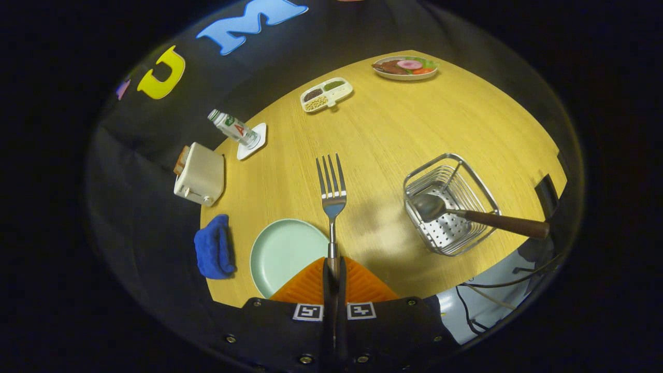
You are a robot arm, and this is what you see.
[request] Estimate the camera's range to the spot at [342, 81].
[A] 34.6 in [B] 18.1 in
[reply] [B] 18.1 in
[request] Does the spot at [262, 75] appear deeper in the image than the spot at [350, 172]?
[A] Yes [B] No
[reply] [A] Yes
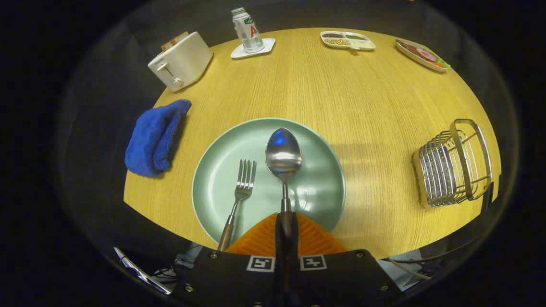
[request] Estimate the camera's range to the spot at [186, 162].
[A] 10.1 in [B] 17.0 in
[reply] [A] 10.1 in
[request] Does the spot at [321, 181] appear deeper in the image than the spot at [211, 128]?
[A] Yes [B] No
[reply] [B] No
